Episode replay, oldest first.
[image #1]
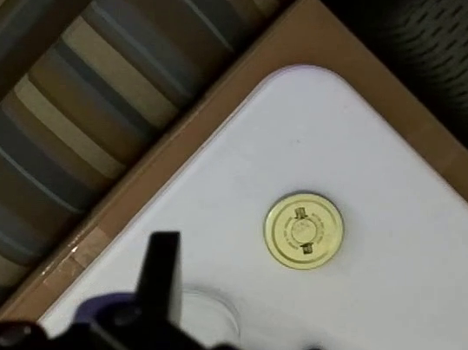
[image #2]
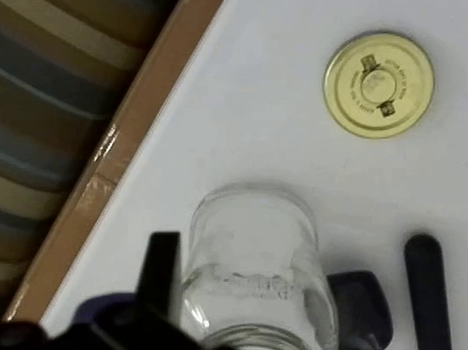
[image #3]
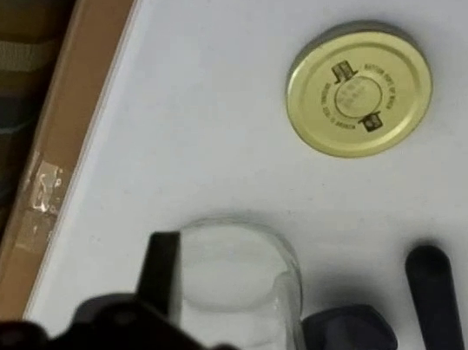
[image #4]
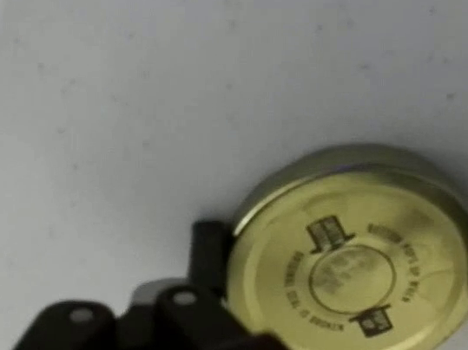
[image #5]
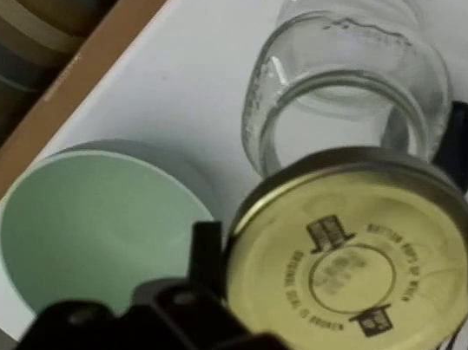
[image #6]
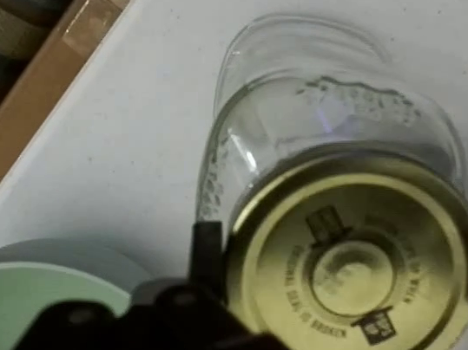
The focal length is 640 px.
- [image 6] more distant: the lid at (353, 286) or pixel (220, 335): lid at (353, 286)
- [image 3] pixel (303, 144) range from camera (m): 0.32
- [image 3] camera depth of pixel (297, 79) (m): 0.29
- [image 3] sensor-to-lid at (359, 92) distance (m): 0.30
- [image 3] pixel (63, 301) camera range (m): 0.38
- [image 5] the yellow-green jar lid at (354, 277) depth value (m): 0.16
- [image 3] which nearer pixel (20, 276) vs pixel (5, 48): pixel (5, 48)
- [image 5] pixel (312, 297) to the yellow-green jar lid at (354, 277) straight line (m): 0.01
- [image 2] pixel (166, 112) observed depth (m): 0.41
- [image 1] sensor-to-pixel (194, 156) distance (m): 0.54
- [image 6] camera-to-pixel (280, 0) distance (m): 0.31
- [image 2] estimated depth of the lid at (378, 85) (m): 0.40
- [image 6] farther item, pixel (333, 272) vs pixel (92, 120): pixel (92, 120)
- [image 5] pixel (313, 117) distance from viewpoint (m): 0.25
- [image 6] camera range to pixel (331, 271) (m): 0.16
